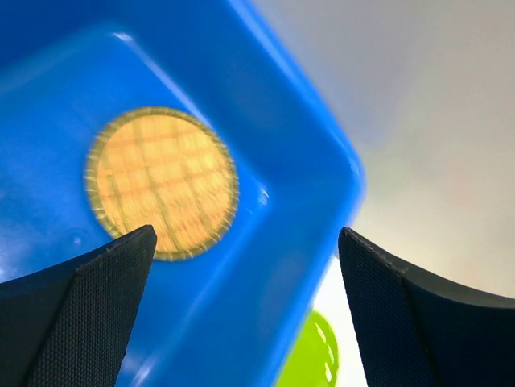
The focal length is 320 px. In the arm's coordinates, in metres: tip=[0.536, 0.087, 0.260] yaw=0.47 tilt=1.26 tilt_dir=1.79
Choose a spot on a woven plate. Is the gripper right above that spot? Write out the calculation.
Woven plate: at (162, 171)
Going straight down, the gripper lands at: (114, 263)
Gap right in the picture ≈ 0.035 m
Gap up in the picture ≈ 0.106 m
Picture right, in the arm's axes = (cos(yaw), sin(yaw)) = (cos(0.47), sin(0.47)) = (0.892, 0.453)
Picture up, in the arm's axes = (-sin(yaw), cos(yaw)) = (-0.453, 0.892)
Move = gap right × picture right + gap up × picture up = 0.035 × (0.892, 0.453) + 0.106 × (-0.453, 0.892) = (-0.017, 0.110) m
Goal = tip + move = (0.536, 0.087) + (-0.017, 0.110) = (0.519, 0.197) m
Distance to move = √((-0.017)² + 0.110²) = 0.111 m
Lined up (within 0.02 m)? 0.111 ≥ 0.02, so no
